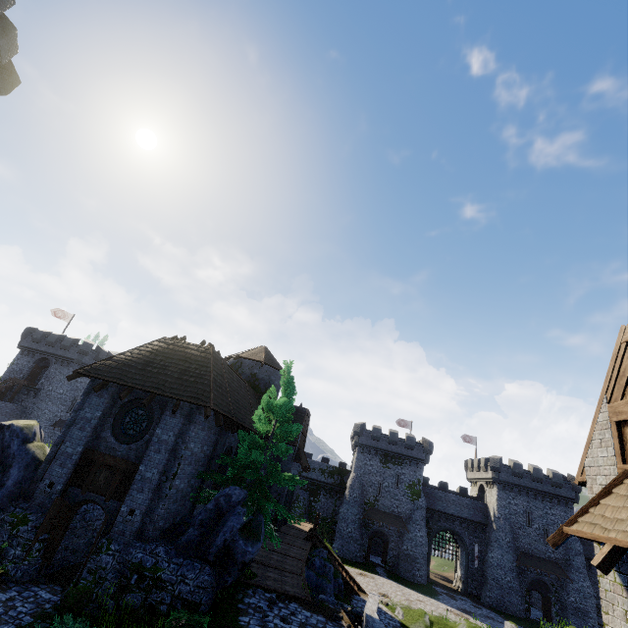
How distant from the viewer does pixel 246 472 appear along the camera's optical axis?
14.2m

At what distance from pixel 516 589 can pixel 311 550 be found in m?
34.3

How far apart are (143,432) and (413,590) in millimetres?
37644

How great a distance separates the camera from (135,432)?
564 inches

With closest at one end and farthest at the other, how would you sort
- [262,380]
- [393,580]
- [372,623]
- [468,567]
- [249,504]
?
[372,623]
[249,504]
[262,380]
[393,580]
[468,567]

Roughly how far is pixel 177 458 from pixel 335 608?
28.9 feet

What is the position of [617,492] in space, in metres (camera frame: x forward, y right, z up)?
(6.10, 5.90, -3.46)

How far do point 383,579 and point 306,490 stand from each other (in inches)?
629

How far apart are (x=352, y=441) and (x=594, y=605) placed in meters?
34.4

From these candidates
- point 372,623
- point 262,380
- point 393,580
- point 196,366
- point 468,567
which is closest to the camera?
point 372,623

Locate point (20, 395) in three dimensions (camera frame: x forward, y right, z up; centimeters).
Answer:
(4303, -4027, -1123)

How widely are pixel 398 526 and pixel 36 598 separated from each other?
41940 millimetres

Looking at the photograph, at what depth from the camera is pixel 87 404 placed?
47.4ft

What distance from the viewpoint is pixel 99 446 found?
45.4 ft

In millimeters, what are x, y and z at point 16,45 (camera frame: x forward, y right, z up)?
(14633, -13878, 12506)

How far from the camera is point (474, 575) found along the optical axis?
4247cm

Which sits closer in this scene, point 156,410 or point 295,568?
point 156,410

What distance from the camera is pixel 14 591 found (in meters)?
10.8

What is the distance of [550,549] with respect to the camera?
1602 inches

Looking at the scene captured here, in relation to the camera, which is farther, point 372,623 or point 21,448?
point 21,448

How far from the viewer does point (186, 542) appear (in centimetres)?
1191

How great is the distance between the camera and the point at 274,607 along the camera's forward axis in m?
11.2
